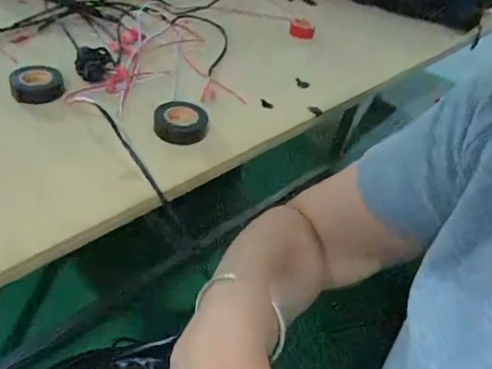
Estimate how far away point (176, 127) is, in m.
0.451
